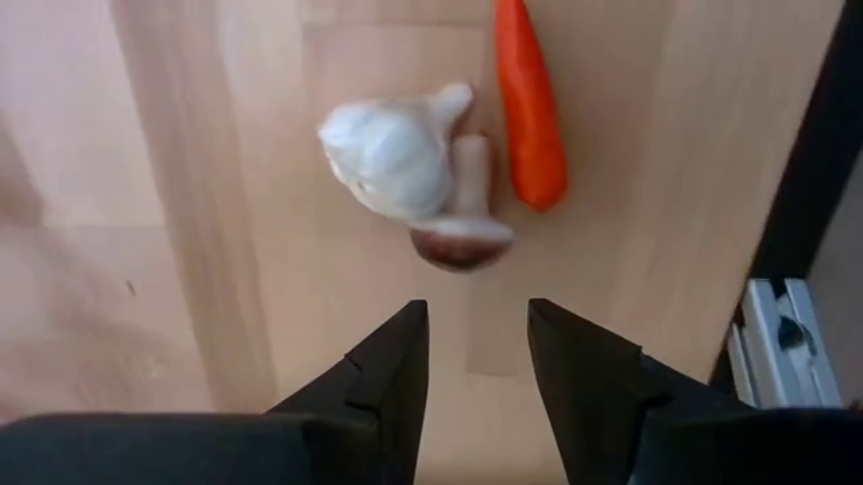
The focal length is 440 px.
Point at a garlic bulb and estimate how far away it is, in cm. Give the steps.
Location: (384, 135)
Opposite edges: (392, 100), (415, 220)
Size in pixels = sqrt((415 - 392)^2 + (220 - 100)^2) = 122 px
Real size: about 2.7 cm
Distance = focal length * real size / size in pixels = 440 * 2.7 / 122 = 9.7 cm
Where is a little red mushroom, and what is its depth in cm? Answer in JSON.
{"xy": [463, 240], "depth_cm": 10.4}
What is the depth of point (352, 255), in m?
0.135
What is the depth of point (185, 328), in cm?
14.5
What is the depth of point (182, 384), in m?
0.156
